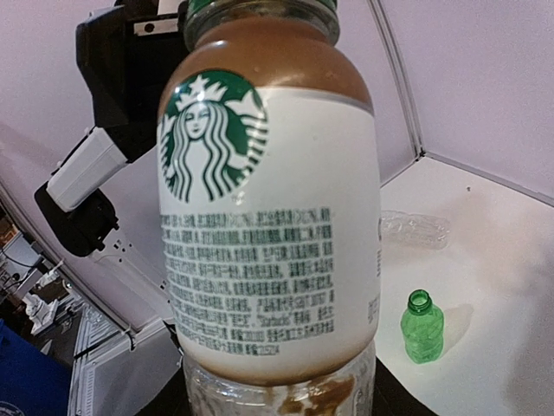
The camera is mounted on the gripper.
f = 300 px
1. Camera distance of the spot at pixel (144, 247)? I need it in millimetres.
676 millimetres
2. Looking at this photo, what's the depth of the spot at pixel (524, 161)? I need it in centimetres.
51.2 centimetres
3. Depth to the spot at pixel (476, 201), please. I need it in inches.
22.7 inches
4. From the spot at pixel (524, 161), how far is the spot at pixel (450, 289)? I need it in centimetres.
36.7 centimetres
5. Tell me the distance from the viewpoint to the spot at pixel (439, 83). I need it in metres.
0.639 metres
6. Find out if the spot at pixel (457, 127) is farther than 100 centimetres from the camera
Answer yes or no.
No
